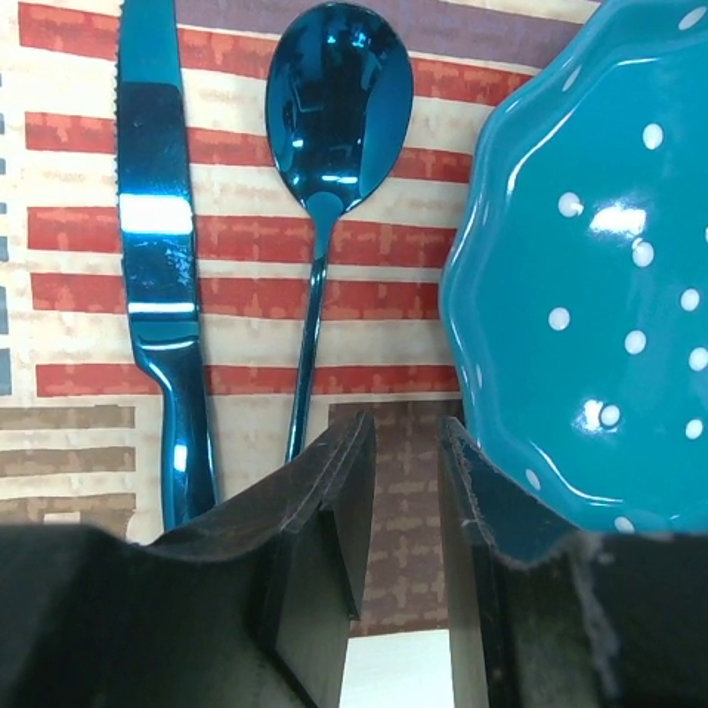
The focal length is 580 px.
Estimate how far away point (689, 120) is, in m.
0.19
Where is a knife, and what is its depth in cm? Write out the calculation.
Location: (155, 207)
Edges: (122, 267), (194, 261)
Apparent size = √((194 - 122)² + (267 - 261)²) = 72 px
Actual size ≈ 2.0 cm
Depth = focal length × actual size / apparent size = 580 × 2.0 / 72 = 16.1 cm
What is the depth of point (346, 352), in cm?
18.4
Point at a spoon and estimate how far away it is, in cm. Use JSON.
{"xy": [340, 87], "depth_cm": 14.8}
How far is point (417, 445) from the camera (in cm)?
19.7
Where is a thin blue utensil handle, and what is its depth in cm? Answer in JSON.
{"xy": [175, 362], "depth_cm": 16.9}
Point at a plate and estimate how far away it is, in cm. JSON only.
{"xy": [665, 284], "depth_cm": 20.2}
